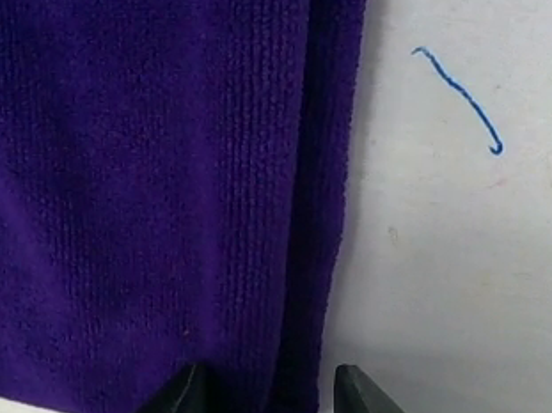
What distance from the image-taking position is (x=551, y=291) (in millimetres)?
133

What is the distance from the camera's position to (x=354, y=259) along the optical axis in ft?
0.471

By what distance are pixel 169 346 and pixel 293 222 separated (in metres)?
0.039

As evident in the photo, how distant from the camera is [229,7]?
0.390 feet

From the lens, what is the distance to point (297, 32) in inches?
4.63

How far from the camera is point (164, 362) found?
0.485ft

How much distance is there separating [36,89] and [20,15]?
1.3 centimetres

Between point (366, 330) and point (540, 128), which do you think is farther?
point (366, 330)

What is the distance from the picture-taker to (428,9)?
123 mm

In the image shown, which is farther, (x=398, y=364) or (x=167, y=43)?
(x=398, y=364)

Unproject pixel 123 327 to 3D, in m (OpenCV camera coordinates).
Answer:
(-0.033, 0.026, 0.147)

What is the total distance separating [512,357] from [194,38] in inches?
3.45

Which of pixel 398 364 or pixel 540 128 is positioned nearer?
pixel 540 128

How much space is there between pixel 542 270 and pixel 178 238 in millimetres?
71

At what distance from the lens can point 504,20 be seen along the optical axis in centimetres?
12.0

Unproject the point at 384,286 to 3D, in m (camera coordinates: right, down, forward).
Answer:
(0.022, 0.017, 0.144)

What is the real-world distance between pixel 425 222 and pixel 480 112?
2.3cm

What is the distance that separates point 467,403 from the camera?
147 millimetres

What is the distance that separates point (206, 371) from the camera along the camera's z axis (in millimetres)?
139

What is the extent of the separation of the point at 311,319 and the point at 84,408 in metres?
0.059

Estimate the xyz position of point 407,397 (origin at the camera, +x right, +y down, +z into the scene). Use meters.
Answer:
(0.029, 0.043, 0.151)
